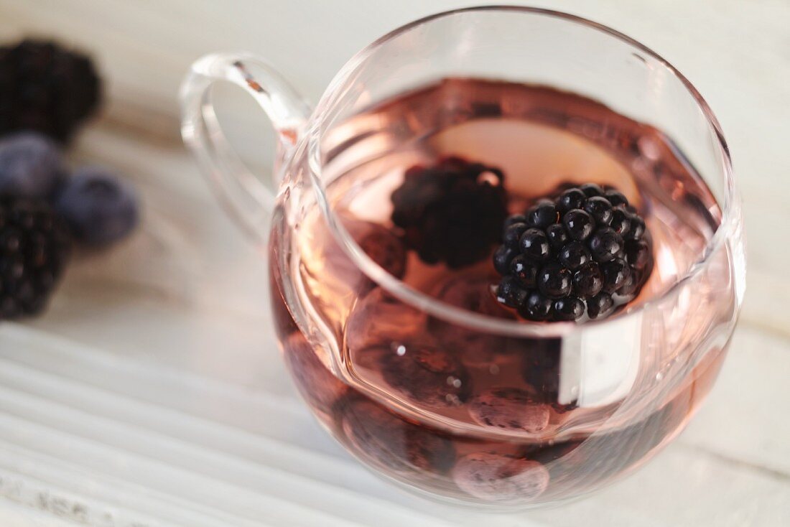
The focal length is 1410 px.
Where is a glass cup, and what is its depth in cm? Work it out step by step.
Position in the image: (450, 347)
Edges: (213, 54), (671, 438)
Size in the image = √((671 − 213)² + (438 − 54)²) = 598 px
Real size ≈ 8.7 cm
Depth = focal length × real size ÷ size in the image = 1410 × 8.7 ÷ 598 = 20.5 cm
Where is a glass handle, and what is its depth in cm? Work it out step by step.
Position in the image: (216, 144)
Edges: (229, 53), (254, 238)
Size in the image = √((254 − 229)² + (238 − 53)²) = 187 px
Real size ≈ 3.2 cm
Depth = focal length × real size ÷ size in the image = 1410 × 3.2 ÷ 187 = 24.1 cm
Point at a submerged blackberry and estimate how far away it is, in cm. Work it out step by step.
Position in the image: (573, 256)
Edges: (497, 289), (644, 227)
Size in the image = √((644 − 497)² + (289 − 227)²) = 160 px
Real size ≈ 2.4 cm
Depth = focal length × real size ÷ size in the image = 1410 × 2.4 ÷ 160 = 21.1 cm
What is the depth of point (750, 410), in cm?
24.1
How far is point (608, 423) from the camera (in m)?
0.198
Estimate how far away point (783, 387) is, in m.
0.244
